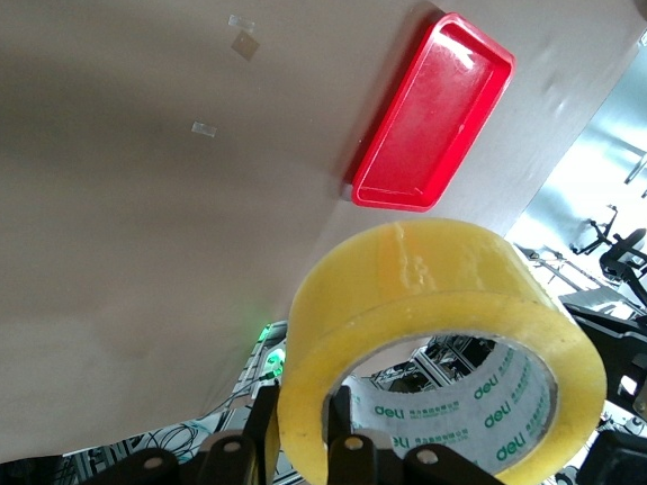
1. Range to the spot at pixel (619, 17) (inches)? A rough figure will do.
approximately 39 inches
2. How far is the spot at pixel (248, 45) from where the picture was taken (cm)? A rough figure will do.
approximately 52 centimetres
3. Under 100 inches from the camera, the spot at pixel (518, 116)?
yes
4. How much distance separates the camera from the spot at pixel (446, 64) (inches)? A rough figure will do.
approximately 29 inches
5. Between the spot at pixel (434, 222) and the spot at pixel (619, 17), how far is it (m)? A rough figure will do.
approximately 1.17 metres
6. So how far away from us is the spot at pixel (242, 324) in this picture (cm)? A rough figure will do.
approximately 85 centimetres
